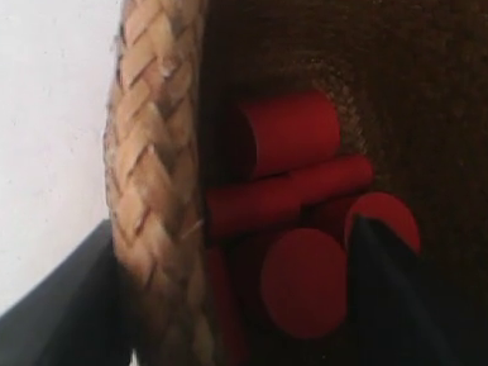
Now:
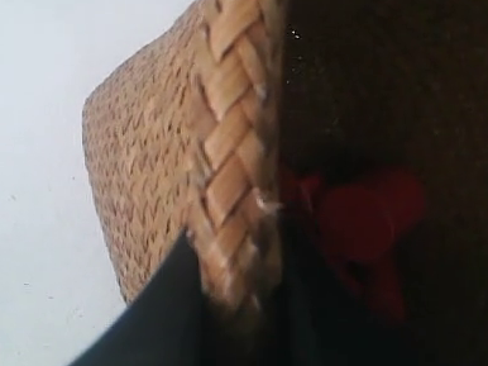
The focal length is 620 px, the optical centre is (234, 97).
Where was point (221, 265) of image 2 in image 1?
moved
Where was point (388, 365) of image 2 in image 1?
on the gripper
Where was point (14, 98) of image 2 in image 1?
out of view
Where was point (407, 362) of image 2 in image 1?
on the gripper
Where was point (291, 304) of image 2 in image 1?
on the gripper
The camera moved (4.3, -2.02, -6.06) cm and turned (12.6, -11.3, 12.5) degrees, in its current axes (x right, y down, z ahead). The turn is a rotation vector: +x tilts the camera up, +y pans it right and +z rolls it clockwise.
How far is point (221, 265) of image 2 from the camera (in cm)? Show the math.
Match in image 1: it moved, so can't triangulate
Depth by eye ~ 8.3 cm
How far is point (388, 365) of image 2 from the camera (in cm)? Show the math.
Match in image 1: it moves with the camera, so can't triangulate
Depth by eye ~ 7.0 cm
